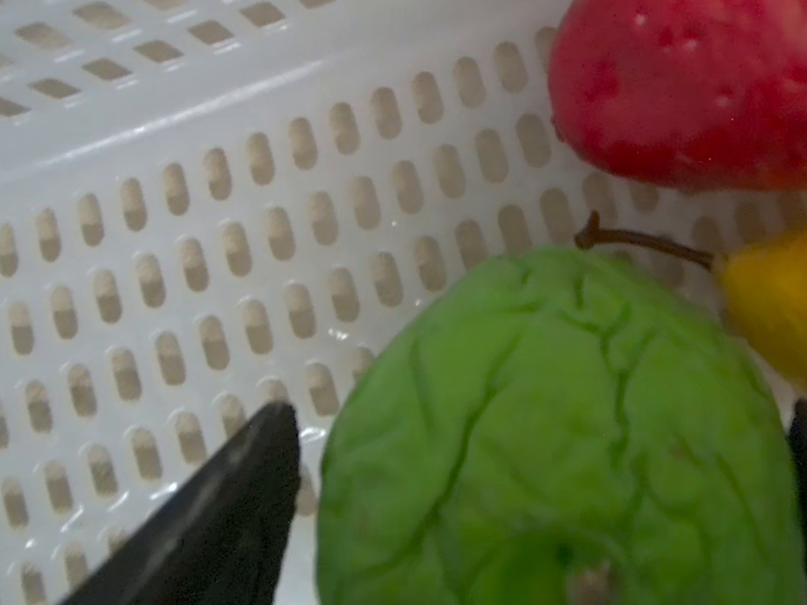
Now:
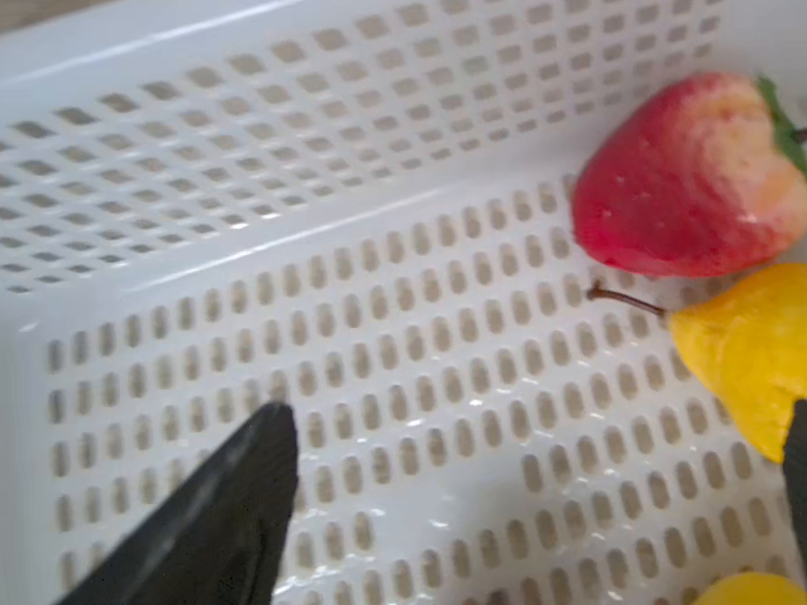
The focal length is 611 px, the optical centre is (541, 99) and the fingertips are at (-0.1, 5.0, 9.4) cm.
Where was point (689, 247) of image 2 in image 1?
[779, 140]
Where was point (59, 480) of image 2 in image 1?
out of view
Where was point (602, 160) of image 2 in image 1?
out of view
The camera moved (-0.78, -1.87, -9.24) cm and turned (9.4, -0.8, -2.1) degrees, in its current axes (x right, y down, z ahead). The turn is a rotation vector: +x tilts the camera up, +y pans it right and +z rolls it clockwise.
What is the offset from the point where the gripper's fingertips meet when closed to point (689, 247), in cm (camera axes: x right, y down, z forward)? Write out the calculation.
In image 1: (779, 140)
Lens distortion: small
Without the rotation = (779, 140) rotated by (-9.4, 0.8, 2.1) degrees = (792, 253)
Parallax in x = 792 − 689 = 103 px
Pixels from centre = 792 − 541 = 251 px
Depth = (focal length × move right − pixels from centre × move ahead) / parallax = (611 × (-0.78) − 251 × (-9.24)) / 103 = (-476.58 − (-2319.24)) / 103 = 1842.66 / 103 = 17.9 cm
Right of the camera ≈ 4.3 cm
Down from the camera ≈ 4.1 cm
From the fingertips = (right, down, depth) − fingertips = (4.3, 4.1, 17.9) − (-0.1, 5.0, 9.4) = (4.4, -0.9, 8.5) cm
Would closing now pinch that exact spot? no
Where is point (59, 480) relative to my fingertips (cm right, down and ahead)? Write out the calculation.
In image 1: out of view, so can't triangulate
Depth ≈ 20.9 cm
Right of the camera ≈ -16.6 cm
Down from the camera ≈ 12.3 cm
From the fingertips = (right, down, depth) − fingertips = (-16.6, 12.3, 20.9) − (-0.1, 5.0, 9.4) = (-16.5, 7.3, 11.5) cm
Would closing now pinch that exact spot? no
